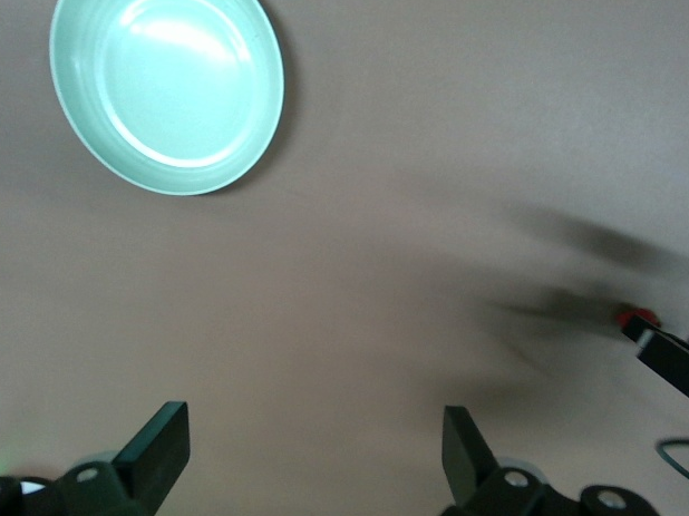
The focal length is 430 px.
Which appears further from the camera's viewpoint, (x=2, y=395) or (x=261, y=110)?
(x=2, y=395)

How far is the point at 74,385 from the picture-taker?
511mm

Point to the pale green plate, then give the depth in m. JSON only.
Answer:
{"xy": [167, 90], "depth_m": 0.387}

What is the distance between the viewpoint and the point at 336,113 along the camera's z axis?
392mm

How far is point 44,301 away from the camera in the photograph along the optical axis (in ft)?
1.549

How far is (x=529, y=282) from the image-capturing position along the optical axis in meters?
0.444

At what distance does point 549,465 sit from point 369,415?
0.771 feet

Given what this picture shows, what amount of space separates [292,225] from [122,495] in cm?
34.8

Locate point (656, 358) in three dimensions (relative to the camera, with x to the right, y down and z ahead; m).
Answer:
(0.264, 0.085, 0.361)

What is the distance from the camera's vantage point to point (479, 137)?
395 mm

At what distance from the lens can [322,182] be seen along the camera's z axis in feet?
1.358

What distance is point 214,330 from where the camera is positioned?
0.476 metres

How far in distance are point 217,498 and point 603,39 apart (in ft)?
2.188

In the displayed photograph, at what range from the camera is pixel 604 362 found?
47.4cm

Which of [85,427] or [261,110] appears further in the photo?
[85,427]

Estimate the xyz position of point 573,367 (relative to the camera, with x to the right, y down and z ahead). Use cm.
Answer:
(25.6, 12.2, 47.8)

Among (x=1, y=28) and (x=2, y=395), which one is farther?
(x=2, y=395)

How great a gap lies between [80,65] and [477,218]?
38.5cm
